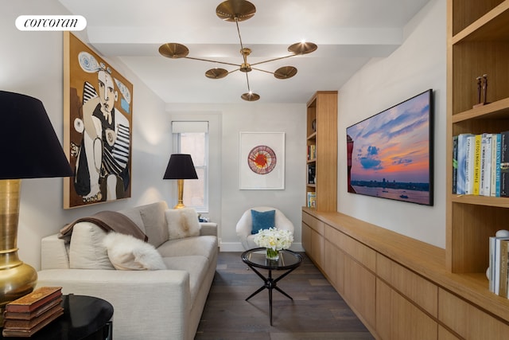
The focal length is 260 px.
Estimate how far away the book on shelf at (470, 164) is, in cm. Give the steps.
Edges: (470, 134), (469, 194)
True span: about 29.2 cm
Span in the image = sqrt((470 - 469)^2 + (194 - 134)^2) = 60 px
Depth = focal length * true span / span in the image = 260 * 29.2 / 60 = 126.5 cm
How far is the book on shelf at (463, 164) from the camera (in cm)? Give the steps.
Edges: (464, 134), (463, 194)
True span: about 30.3 cm
Span in the image = sqrt((464 - 463)^2 + (194 - 134)^2) = 60 px
Depth = focal length * true span / span in the image = 260 * 30.3 / 60 = 131.3 cm
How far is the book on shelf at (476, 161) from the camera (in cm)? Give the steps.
Edges: (478, 134), (476, 195)
True span: about 28.8 cm
Span in the image = sqrt((478 - 476)^2 + (195 - 134)^2) = 61 px
Depth = focal length * true span / span in the image = 260 * 28.8 / 61 = 122.8 cm
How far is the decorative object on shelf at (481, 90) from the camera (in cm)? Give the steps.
Edges: (480, 76), (481, 105)
True span: about 14.9 cm
Span in the image = sqrt((481 - 480)^2 + (105 - 76)^2) = 29 px
Depth = focal length * true span / span in the image = 260 * 14.9 / 29 = 133.6 cm
